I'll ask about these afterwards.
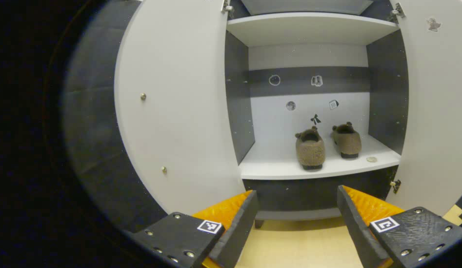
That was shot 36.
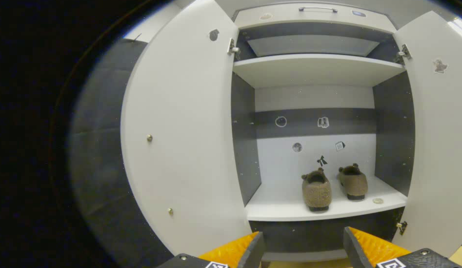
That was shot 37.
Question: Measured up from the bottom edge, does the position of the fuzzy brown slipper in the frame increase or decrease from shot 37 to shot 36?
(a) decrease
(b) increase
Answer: b

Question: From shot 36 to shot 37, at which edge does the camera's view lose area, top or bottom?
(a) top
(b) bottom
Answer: b

